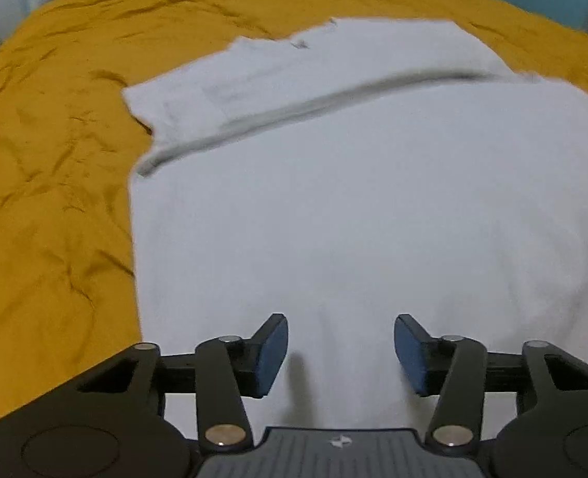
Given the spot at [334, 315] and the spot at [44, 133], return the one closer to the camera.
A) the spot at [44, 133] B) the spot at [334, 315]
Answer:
B
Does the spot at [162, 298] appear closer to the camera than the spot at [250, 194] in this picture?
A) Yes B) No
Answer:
A
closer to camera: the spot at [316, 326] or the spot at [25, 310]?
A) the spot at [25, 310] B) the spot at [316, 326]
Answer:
B
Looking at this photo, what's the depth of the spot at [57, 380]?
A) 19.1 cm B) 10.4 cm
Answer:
A
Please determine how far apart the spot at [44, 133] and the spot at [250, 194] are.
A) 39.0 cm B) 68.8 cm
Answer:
A
